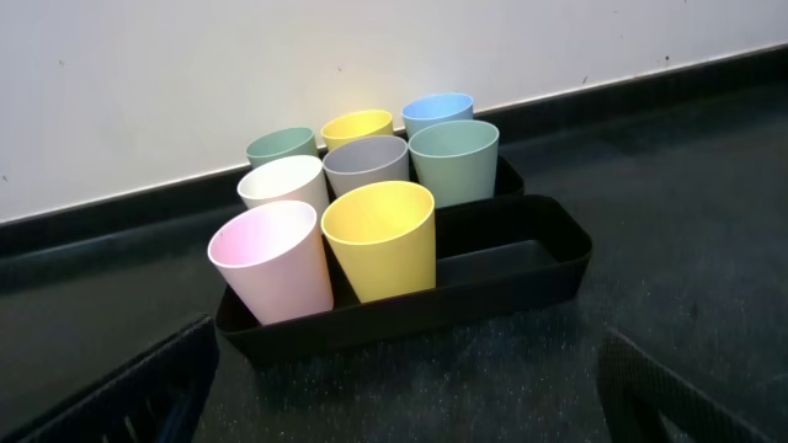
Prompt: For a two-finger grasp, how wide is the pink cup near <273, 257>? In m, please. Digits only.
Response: 0.067

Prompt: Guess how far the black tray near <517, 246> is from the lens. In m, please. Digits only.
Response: 0.343

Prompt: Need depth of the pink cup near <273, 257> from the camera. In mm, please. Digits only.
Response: 245

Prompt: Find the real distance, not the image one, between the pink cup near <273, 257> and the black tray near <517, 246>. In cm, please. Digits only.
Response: 20.7

